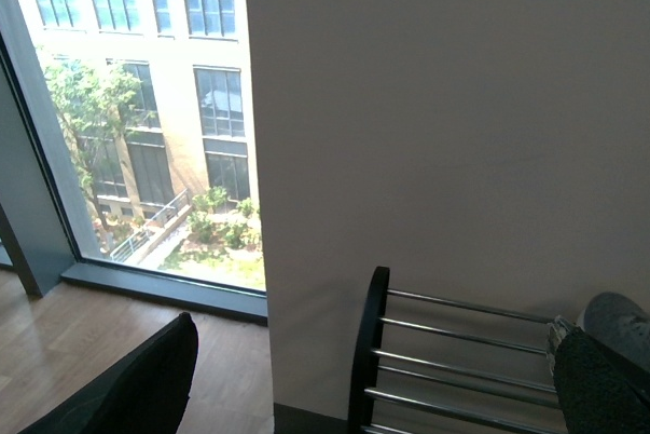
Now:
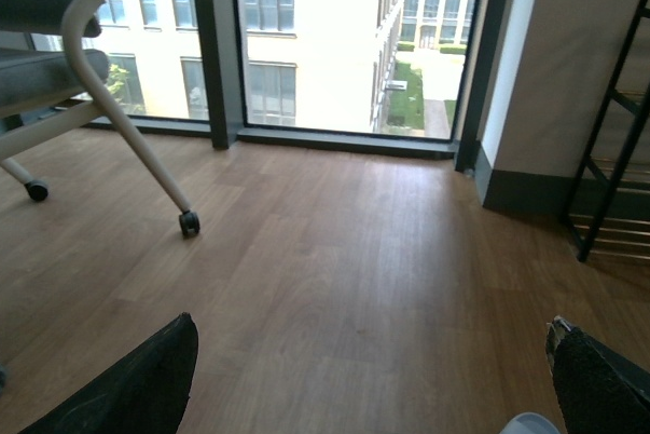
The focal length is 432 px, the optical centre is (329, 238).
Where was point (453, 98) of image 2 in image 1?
hidden
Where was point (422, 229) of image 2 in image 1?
hidden
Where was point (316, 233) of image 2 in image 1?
hidden
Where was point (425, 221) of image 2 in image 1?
hidden
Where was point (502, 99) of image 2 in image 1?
hidden
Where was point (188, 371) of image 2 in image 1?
on the gripper
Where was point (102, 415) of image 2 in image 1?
on the gripper
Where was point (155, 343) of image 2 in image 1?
on the gripper
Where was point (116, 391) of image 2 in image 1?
on the gripper
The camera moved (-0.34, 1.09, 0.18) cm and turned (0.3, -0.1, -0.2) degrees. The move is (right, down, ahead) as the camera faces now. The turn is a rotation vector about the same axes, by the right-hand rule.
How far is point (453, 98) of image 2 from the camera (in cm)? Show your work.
Same point in image 1: hidden, so can't triangulate
Depth by eye ≈ 153.2 cm
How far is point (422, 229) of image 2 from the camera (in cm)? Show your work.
Same point in image 1: hidden, so can't triangulate
Depth by eye ≈ 105.2 cm
